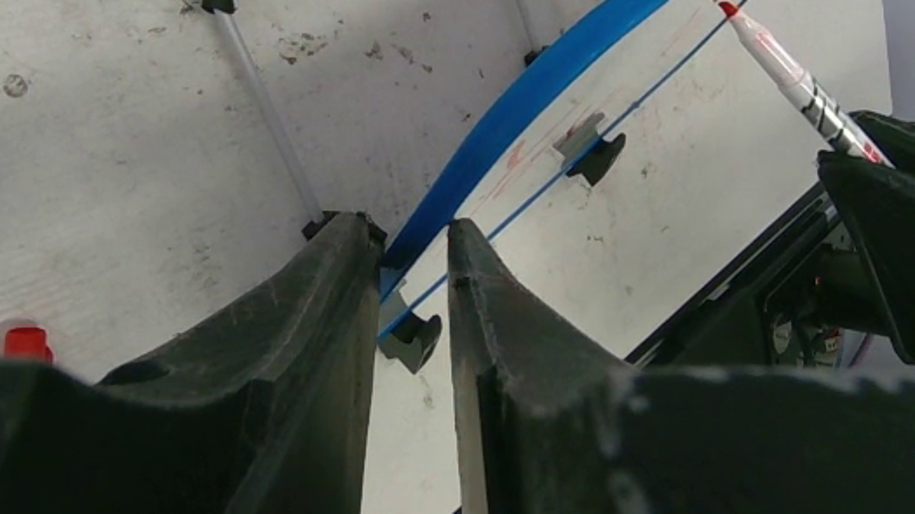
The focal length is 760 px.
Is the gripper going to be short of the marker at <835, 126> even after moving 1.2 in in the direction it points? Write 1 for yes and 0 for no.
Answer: 1
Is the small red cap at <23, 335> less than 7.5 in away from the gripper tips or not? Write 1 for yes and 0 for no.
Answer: 1
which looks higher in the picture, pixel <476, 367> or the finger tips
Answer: the finger tips
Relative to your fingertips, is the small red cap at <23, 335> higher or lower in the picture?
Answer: lower
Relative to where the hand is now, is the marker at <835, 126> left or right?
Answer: right
